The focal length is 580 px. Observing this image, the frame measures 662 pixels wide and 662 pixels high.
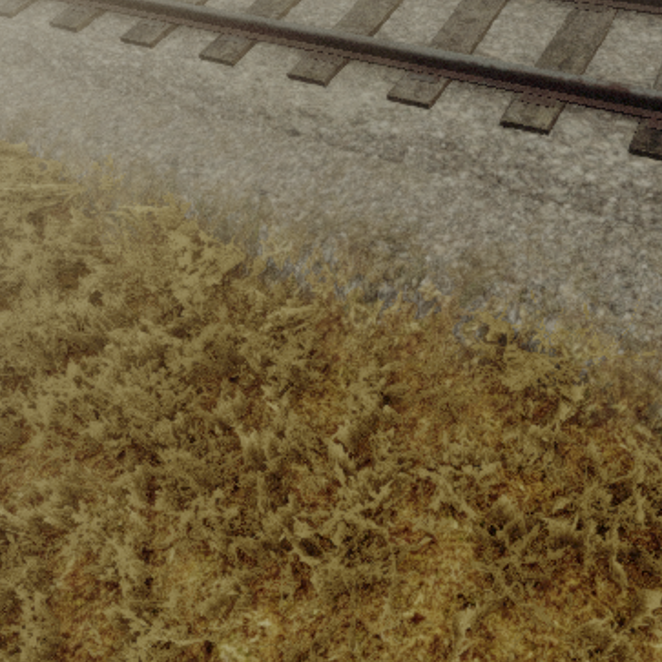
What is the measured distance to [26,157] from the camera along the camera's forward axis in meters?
6.13

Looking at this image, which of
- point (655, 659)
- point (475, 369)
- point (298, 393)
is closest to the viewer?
point (655, 659)

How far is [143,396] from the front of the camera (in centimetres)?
430

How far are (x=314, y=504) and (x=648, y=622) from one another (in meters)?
2.21

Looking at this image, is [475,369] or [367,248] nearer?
[475,369]

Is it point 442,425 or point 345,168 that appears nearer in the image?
point 442,425

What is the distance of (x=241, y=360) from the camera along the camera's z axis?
4709 millimetres

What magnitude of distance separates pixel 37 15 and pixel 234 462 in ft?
20.7

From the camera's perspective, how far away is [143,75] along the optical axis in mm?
6415

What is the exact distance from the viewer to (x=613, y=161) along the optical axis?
4360 mm

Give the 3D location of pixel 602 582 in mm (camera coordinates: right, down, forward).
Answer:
(1675, 1547, 3330)

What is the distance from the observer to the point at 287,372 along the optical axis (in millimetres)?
4317

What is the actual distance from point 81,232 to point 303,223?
222 cm

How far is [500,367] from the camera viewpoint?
391 cm

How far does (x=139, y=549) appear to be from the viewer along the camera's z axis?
13.6ft

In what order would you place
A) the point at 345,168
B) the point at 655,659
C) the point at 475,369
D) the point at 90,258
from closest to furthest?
the point at 655,659 → the point at 475,369 → the point at 345,168 → the point at 90,258

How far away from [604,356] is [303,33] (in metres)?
4.24

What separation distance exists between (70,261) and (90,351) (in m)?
1.12

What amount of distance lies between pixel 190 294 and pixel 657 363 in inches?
139

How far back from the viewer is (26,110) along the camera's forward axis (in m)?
6.62

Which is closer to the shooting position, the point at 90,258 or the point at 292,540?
the point at 292,540

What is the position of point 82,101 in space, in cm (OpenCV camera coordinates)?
(-248, -235, 652)

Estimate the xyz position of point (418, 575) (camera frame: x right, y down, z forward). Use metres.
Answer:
(0.57, 1.56, 3.61)
